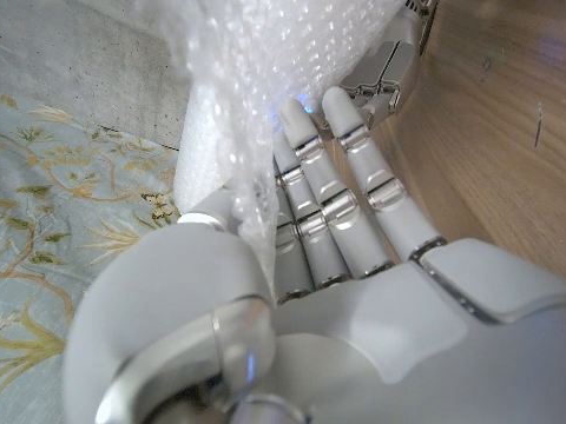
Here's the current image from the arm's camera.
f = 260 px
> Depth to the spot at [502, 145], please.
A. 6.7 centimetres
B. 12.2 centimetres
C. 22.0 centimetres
C
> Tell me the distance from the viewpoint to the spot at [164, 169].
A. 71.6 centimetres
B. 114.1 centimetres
A
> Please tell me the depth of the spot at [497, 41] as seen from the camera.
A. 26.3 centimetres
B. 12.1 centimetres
A
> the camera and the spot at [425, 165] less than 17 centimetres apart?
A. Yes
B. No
B
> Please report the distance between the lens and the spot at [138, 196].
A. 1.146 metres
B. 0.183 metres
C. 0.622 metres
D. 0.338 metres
C
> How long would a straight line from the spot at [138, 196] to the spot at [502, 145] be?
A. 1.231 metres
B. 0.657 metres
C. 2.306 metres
B
